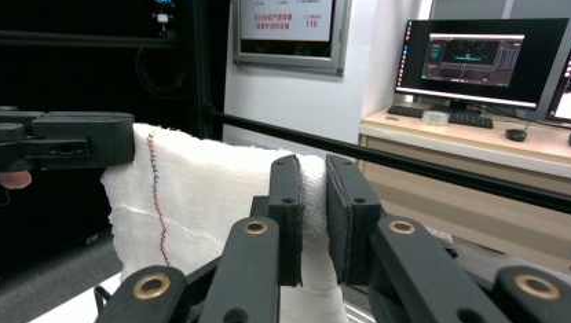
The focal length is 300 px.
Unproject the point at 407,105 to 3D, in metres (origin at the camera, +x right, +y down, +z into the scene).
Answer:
(0.641, -0.296, 1.561)

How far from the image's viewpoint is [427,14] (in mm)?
1588

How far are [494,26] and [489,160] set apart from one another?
2.089ft

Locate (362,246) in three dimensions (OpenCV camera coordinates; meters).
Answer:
(0.020, 0.023, 0.079)

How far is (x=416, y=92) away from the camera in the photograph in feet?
4.99

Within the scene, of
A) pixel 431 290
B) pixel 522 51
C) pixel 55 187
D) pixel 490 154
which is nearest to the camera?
pixel 431 290

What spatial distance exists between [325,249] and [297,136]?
1.04 metres

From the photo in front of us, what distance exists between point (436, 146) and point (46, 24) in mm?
1456

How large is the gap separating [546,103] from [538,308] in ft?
5.22

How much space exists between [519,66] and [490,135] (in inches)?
14.62

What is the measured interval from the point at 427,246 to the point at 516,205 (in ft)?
4.27

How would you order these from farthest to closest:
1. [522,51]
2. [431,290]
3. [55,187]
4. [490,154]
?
[55,187] → [522,51] → [490,154] → [431,290]

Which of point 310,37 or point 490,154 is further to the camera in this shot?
point 310,37

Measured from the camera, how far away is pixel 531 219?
1.06 meters

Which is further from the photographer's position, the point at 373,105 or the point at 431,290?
the point at 373,105

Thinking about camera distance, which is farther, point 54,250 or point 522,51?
point 54,250

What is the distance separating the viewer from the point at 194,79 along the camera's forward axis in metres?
1.37

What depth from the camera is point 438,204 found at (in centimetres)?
123.8

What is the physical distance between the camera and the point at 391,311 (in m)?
0.07

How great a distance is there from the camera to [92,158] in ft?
0.48

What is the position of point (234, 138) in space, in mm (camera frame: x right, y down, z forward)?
(-302, -139, 1779)

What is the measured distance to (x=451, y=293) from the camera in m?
0.05

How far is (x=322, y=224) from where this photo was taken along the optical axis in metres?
0.10
